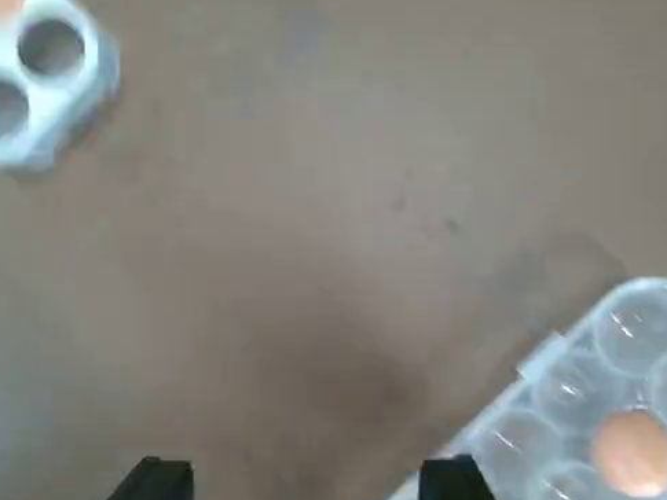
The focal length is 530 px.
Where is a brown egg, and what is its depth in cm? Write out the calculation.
Location: (634, 452)
Edge pixels: (635, 411), (635, 496)
Size in the image = 496 − 411 = 85 px
Real size ≈ 4.5 cm
Distance from the camera = focal length × real size ÷ size in the image = 530 × 4.5 ÷ 85 = 28.1 cm
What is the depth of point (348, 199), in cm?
32.3
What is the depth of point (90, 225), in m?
0.33
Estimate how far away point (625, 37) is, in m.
0.30
